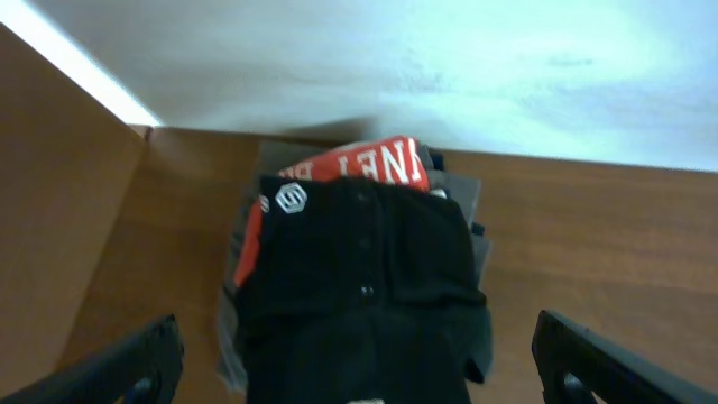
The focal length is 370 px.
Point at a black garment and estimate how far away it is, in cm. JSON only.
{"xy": [365, 323], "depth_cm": 26.7}
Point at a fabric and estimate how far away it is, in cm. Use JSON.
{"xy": [385, 161], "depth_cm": 35.4}
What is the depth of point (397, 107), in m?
0.415
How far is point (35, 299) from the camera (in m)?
0.403
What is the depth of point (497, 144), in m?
0.458
